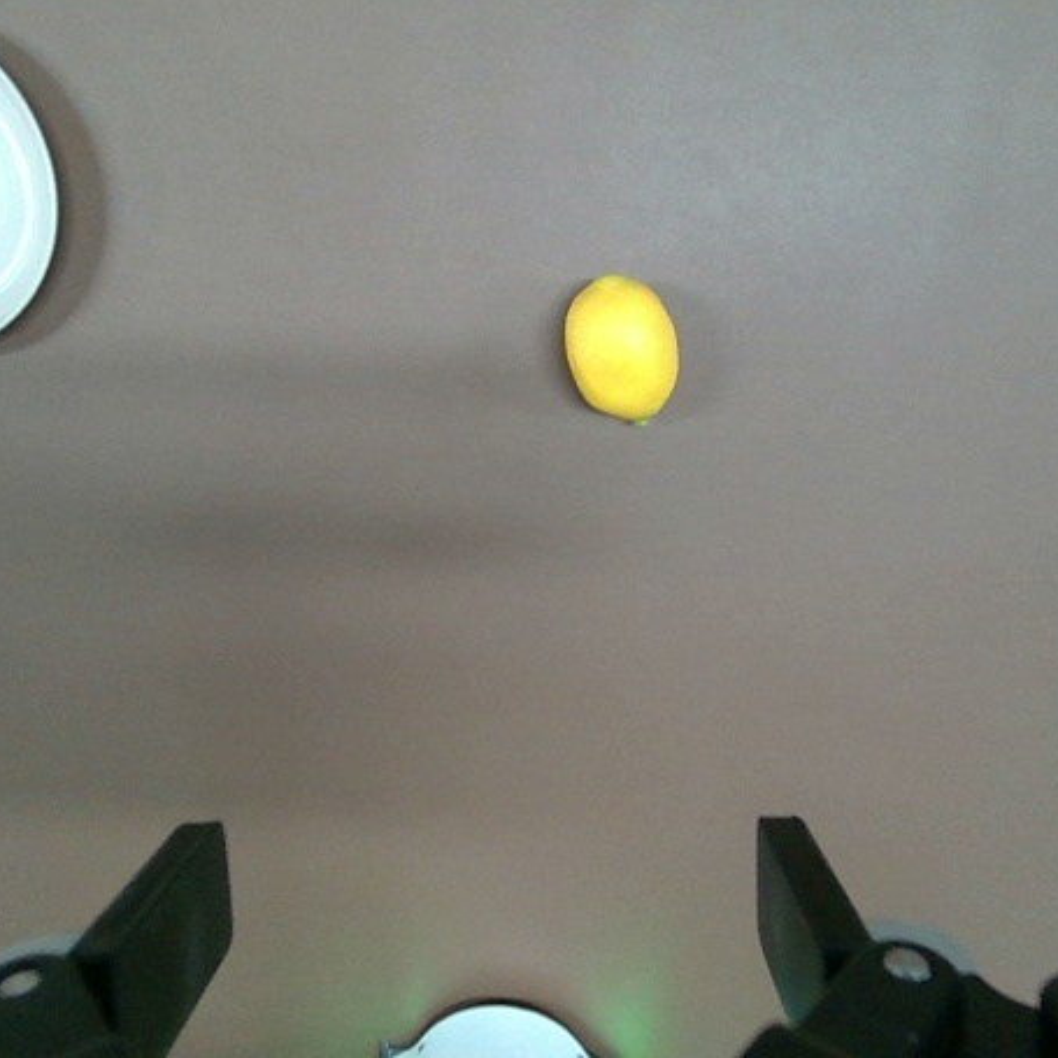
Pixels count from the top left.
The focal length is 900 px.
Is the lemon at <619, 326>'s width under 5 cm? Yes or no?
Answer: no
